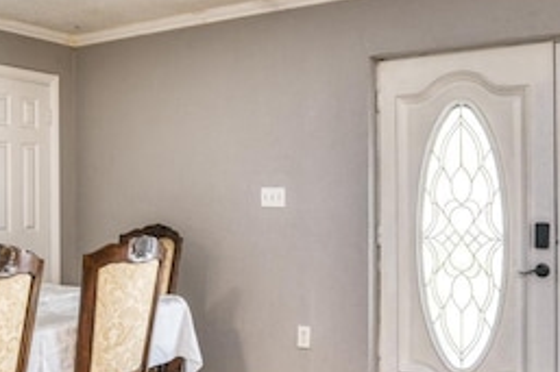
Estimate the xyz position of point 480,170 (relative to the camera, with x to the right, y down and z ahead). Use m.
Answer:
(0.97, -0.07, 3.60)

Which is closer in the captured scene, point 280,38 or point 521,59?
point 521,59

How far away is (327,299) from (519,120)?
1367 millimetres

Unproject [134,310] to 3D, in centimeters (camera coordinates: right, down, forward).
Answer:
(-59, 50, 277)

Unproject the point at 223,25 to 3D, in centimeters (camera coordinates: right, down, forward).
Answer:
(-36, -98, 431)

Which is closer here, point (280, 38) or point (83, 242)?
point (280, 38)

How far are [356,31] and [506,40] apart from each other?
2.56 ft

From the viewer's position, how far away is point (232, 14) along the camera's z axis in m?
4.22

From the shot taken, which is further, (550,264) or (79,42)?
(79,42)

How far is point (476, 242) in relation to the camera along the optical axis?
3616 mm

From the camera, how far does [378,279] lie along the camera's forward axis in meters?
3.86

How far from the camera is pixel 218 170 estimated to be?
171 inches

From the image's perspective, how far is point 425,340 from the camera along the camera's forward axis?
373 centimetres

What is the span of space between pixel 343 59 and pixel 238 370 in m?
1.94

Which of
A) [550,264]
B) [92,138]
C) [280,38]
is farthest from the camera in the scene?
[92,138]

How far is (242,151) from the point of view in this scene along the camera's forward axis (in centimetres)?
424

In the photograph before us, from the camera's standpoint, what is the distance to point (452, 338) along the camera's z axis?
3.67 metres

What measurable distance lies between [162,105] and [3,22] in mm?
1137

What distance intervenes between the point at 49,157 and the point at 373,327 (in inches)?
97.6

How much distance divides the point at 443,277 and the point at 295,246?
0.84m

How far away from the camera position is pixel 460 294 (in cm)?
365

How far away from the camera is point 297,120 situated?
4053 mm

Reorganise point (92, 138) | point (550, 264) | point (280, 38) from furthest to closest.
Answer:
point (92, 138), point (280, 38), point (550, 264)
